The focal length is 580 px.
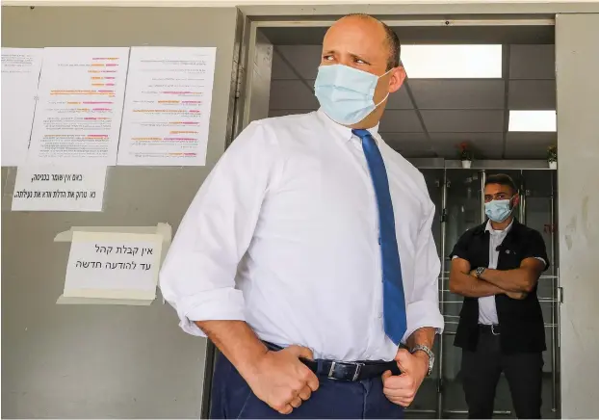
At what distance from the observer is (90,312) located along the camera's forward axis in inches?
72.9

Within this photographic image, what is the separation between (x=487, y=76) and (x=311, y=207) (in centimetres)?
346

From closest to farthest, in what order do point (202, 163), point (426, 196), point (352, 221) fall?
1. point (352, 221)
2. point (426, 196)
3. point (202, 163)

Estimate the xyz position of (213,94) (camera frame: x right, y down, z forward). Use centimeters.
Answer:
(-29, -39, 197)

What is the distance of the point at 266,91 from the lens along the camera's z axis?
2258 millimetres

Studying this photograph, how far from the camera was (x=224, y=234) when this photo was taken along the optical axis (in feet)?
3.83

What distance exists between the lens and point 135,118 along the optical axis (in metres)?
1.97

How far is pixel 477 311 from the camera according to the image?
313cm

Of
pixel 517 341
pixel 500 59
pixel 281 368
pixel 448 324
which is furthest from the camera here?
pixel 448 324

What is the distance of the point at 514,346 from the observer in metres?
2.91

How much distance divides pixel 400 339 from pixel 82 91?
141cm

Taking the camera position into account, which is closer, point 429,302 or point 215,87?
point 429,302

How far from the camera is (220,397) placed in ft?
4.12

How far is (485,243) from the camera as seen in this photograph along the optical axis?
334 centimetres

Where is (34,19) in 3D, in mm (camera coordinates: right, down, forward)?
(-964, -691, 2115)

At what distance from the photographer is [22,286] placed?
1.90 metres

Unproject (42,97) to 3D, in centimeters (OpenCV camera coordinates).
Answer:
(-90, -39, 204)

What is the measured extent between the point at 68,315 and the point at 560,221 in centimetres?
157

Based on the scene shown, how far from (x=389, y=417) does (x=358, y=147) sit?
0.63 m

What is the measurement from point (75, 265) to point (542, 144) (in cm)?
505

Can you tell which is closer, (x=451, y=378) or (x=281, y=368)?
(x=281, y=368)

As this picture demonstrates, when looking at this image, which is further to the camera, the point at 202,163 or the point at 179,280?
the point at 202,163

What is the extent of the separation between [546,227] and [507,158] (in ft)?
3.18
